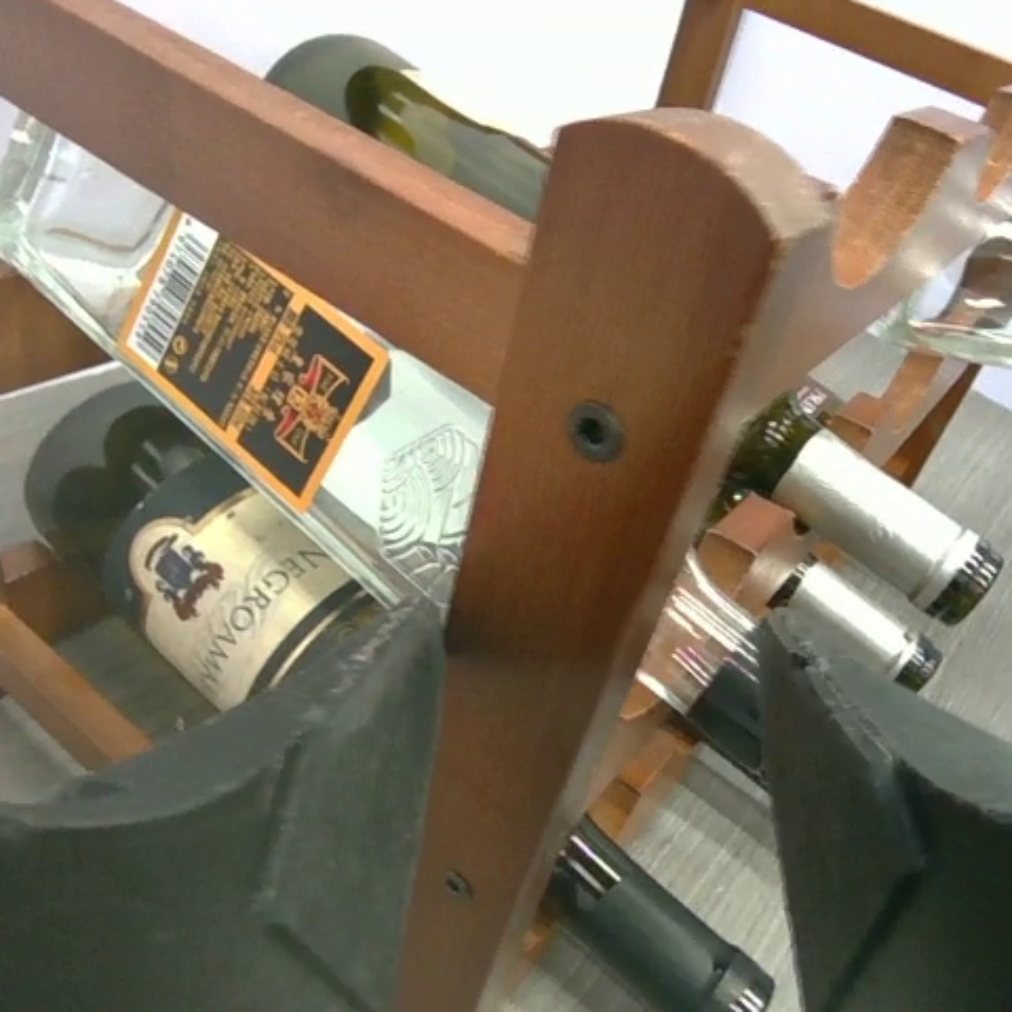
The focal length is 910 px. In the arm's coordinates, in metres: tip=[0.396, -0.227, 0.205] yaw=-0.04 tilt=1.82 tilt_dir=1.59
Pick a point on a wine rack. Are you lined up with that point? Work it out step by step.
Wine rack: pixel (715, 273)
Spot straight below the gripper: (509, 933)
Gap right in the image ≈ -0.001 m
Gap up in the image ≈ -0.020 m (as if seen from straight overhead; perspective puts the point's pixel above the landing spot)
Image right, in the arm's axes = (cos(yaw), sin(yaw)) = (cos(-0.04), sin(-0.04)) = (0.999, -0.040)
Image up, in the arm's axes = (-sin(yaw), cos(yaw)) = (0.040, 0.999)
Move = gap right * image right + gap up * image up = -0.001 * (0.999, -0.040) + (-0.020) * (0.040, 0.999) = (-0.002, -0.020) m
New position = tip + move = (0.396, -0.227) + (-0.002, -0.020) = (0.394, -0.247) m
Distance to move = sqrt((-0.002)^2 + (-0.020)^2) = 0.02010 m
Lined up (within 0.02 m)? 0.02010 >= 0.02, so no
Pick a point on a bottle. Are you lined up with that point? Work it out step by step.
Bottle: pixel (342, 422)
Spot straight below the gripper: (509, 933)
Gap right in the image ≈ -0.057 m
Gap up in the image ≈ 0.071 m
Image right, in the arm's axes = (cos(yaw), sin(yaw)) = (cos(-0.04), sin(-0.04)) = (0.999, -0.040)
Image up, in the arm's axes = (-sin(yaw), cos(yaw)) = (0.040, 0.999)
Move = gap right * image right + gap up * image up = -0.057 * (0.999, -0.040) + 0.071 * (0.040, 0.999) = (-0.054, 0.073) m
New position = tip + move = (0.396, -0.227) + (-0.054, 0.073) = (0.342, -0.154) m
Distance to move = sqrt((-0.054)^2 + 0.073^2) = 0.091 m
Lined up (within 0.02 m)? 0.091 >= 0.02, so no
